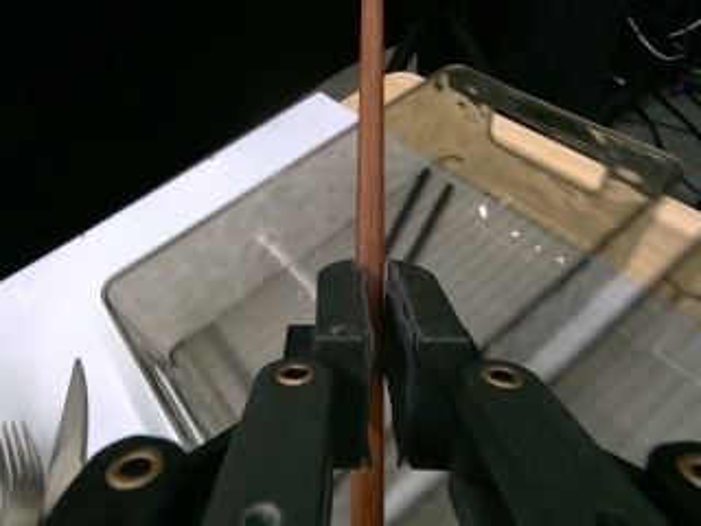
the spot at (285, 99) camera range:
1343 millimeters.
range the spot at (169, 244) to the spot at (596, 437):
238 millimeters.
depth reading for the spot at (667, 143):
1269 millimeters.
